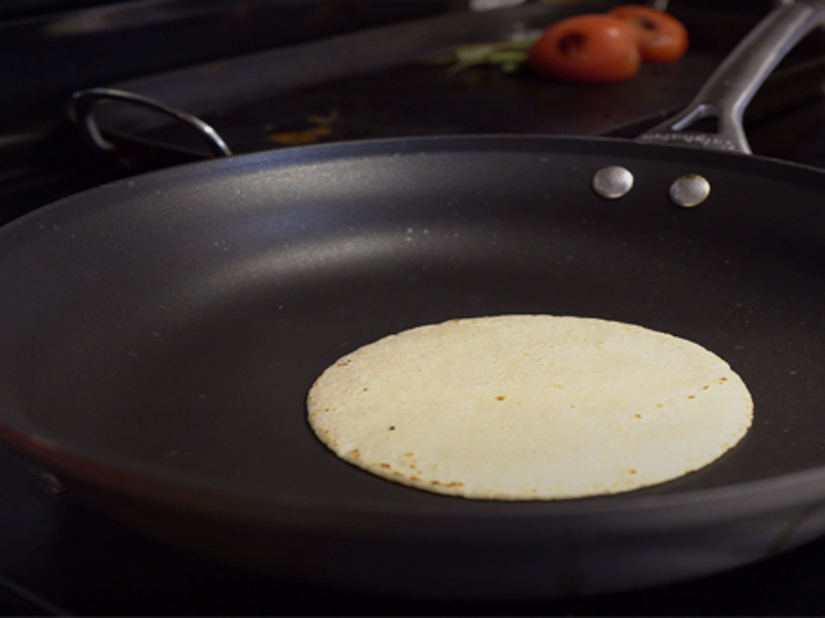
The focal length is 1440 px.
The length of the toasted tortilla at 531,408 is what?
0.131 m

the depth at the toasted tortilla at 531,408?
0.423 m

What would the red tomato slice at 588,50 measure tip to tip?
0.056 m

